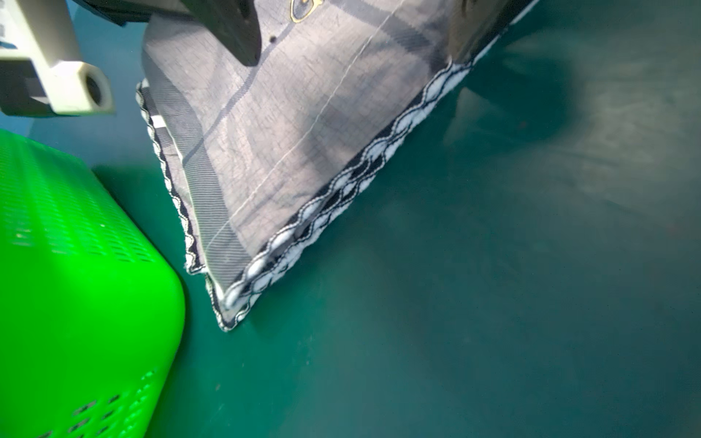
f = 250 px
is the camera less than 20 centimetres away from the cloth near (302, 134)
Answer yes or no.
Yes.
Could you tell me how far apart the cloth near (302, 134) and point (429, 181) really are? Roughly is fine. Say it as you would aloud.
Six centimetres.
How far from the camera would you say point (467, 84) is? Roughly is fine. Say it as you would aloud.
Nine centimetres.
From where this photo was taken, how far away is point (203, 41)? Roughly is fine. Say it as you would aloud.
Sixteen centimetres.
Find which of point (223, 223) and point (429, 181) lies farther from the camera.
Point (223, 223).
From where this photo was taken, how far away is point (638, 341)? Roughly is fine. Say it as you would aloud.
Six centimetres.
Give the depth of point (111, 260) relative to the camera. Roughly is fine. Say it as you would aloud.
Thirteen centimetres.
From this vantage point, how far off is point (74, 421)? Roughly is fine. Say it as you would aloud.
Eleven centimetres.
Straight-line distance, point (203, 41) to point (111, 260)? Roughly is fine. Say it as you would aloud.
Fourteen centimetres.
